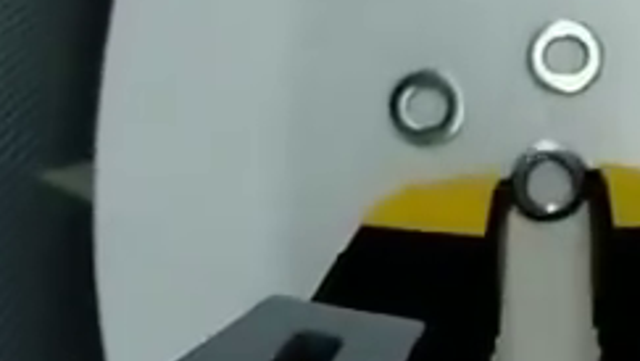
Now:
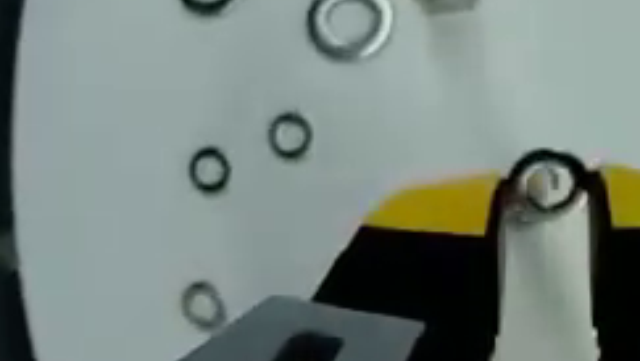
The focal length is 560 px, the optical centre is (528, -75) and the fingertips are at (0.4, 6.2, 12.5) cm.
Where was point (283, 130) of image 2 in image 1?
[551, 44]
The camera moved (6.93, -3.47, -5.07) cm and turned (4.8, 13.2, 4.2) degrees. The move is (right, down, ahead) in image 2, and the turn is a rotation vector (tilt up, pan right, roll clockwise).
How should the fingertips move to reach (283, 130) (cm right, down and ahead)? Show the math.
Match in image 1: (551, 44)
Lens distortion: too large to triangulate
Estimated depth ≈ 19.0 cm
Right of the camera ≈ -9.4 cm
Down from the camera ≈ 7.9 cm
From the fingertips = (right, down, depth) - fingertips = (-9.4, 7.9, 19.0) - (0.4, 6.2, 12.5) = (-9.8, 1.7, 6.5) cm
Between the fingers? no
